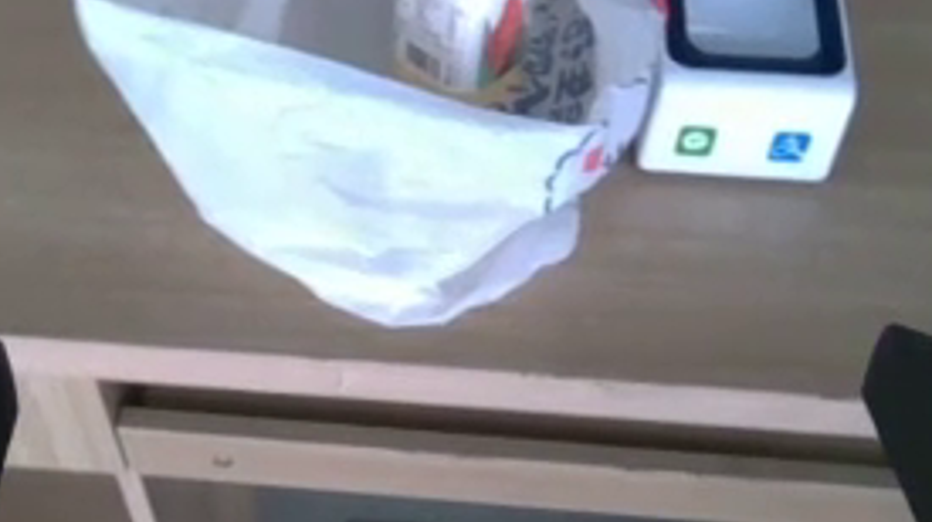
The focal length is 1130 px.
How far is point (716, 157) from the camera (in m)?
0.55
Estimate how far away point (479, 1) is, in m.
0.53
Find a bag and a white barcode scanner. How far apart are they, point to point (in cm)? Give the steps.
Bag: pixel (388, 191), depth ≈ 46.7 cm
White barcode scanner: pixel (757, 83), depth ≈ 52.0 cm
Gap across the image ≈ 18.6 cm
Depth gap = 52.0 − 46.7 = 5.3 cm
Straight-line distance = √(gap across the image² + depth gap²) = √(18.6² + 5.3²) = 19.3 cm
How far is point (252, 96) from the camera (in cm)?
45.5
